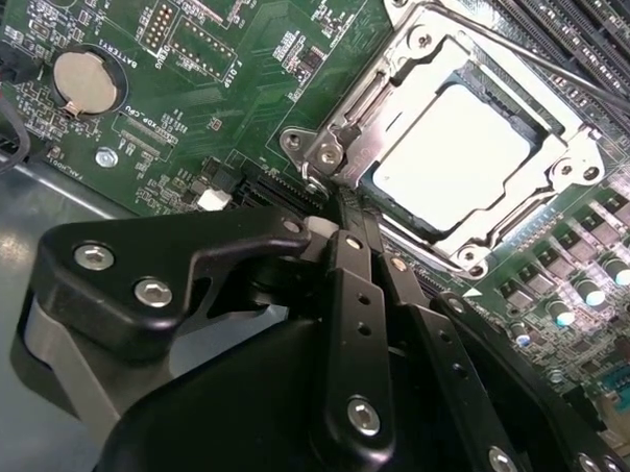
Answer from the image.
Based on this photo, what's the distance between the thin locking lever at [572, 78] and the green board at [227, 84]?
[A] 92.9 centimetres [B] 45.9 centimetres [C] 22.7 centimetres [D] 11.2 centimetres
[D]
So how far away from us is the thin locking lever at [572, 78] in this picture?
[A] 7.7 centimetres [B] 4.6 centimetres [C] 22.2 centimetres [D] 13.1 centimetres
[D]
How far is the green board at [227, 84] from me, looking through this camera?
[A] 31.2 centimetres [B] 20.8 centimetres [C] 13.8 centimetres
[C]
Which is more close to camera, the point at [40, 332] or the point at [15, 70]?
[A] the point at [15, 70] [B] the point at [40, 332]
[B]
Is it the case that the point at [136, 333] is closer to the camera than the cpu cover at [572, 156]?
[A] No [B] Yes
[B]
